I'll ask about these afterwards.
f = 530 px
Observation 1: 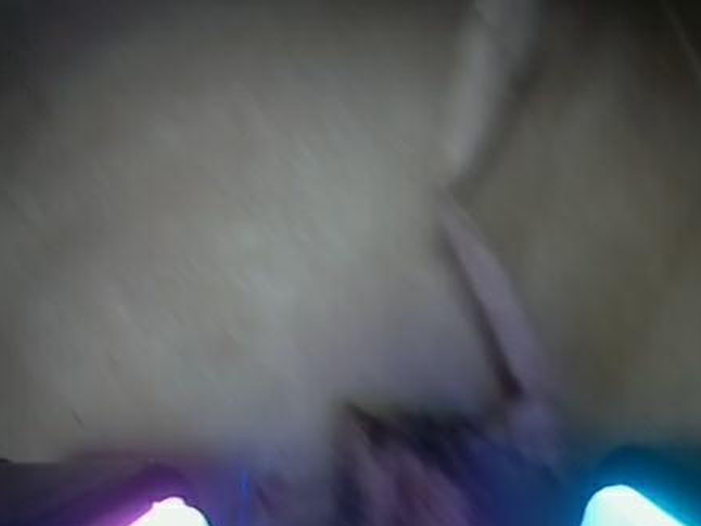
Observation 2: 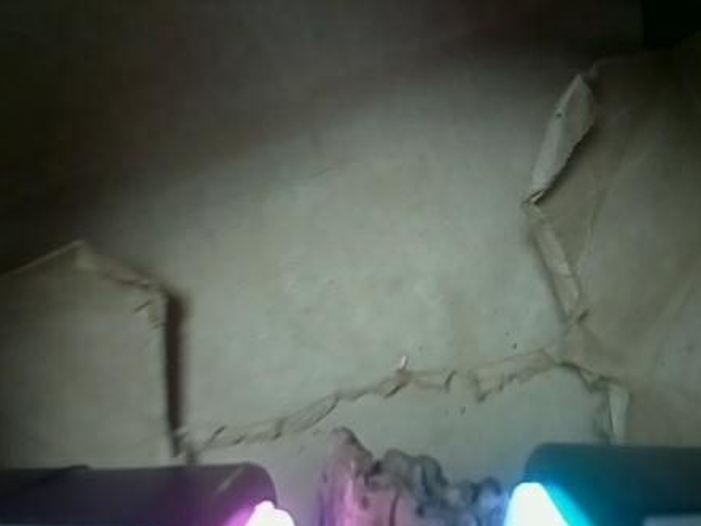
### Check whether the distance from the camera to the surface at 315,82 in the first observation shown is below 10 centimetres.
Yes

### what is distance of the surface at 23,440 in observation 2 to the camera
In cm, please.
About 14.2 centimetres

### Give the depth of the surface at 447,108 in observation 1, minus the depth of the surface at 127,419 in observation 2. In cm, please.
-5.5 centimetres

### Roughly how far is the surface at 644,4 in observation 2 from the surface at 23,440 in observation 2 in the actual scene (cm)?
About 20.0 centimetres

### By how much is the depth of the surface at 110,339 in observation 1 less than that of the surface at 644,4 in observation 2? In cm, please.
4.7 centimetres

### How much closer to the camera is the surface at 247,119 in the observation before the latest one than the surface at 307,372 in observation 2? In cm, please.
5.2 centimetres

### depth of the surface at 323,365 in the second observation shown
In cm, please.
About 13.3 centimetres

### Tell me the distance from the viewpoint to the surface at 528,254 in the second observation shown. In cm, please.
About 12.9 centimetres

